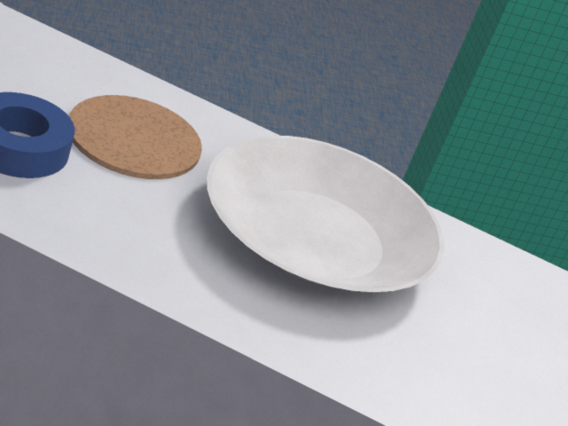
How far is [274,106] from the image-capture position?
3.038 meters

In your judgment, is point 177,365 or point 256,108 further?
point 256,108

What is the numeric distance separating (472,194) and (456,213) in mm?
46

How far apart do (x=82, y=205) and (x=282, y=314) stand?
5.34 inches

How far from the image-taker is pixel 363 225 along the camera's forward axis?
77.5 centimetres

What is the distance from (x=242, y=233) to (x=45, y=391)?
0.150 meters

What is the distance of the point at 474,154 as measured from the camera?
2042mm

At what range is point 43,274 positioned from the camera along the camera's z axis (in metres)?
0.671

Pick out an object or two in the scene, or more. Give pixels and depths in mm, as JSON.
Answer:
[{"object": "coaster", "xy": [135, 137], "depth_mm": 777}]

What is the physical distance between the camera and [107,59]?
852 mm

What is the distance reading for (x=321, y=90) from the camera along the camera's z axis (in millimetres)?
3184

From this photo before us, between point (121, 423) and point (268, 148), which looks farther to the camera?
point (268, 148)

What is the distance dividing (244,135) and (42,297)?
210 mm

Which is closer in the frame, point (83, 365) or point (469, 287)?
point (83, 365)

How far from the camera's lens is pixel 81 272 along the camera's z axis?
661 millimetres

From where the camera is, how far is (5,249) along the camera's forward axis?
67.2 cm

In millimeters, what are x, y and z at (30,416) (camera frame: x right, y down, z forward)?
(-153, 123, 728)

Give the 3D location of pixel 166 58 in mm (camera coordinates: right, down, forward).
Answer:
(-299, -394, 3069)
